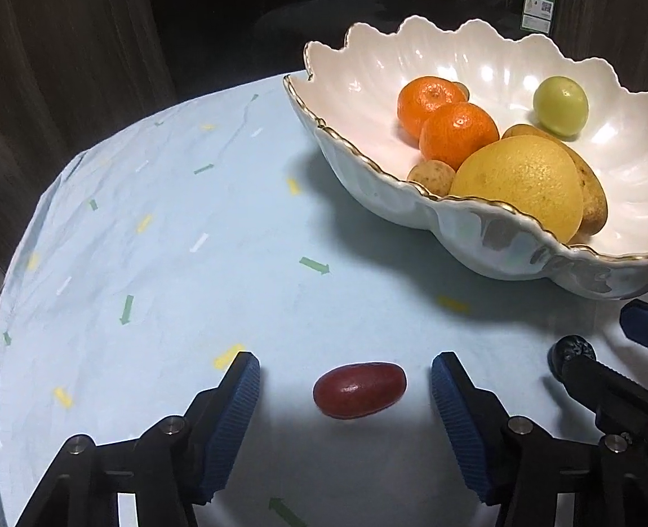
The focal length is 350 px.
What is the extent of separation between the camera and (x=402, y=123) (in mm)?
203

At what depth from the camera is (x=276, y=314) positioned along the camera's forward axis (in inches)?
5.85

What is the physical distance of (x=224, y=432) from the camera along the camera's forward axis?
0.275ft

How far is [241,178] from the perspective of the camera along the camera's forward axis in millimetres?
213

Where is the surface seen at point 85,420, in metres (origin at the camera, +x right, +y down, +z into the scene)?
(-0.109, 0.070, 0.117)

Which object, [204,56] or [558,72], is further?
[204,56]

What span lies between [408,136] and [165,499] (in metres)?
0.228

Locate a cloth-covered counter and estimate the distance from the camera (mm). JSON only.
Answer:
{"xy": [152, 225], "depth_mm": 192}

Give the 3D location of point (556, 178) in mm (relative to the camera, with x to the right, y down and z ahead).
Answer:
(88, -33, 107)

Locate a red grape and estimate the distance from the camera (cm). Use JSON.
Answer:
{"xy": [359, 390], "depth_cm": 11.3}

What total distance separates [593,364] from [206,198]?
215 millimetres

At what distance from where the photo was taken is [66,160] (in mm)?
362

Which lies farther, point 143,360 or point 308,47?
point 308,47

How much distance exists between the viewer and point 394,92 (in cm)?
23.1

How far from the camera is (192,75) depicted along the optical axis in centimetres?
48.4

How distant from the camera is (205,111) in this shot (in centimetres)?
28.8

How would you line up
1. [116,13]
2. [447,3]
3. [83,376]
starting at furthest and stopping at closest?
[116,13] → [447,3] → [83,376]

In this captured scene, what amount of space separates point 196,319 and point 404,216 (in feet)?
0.332
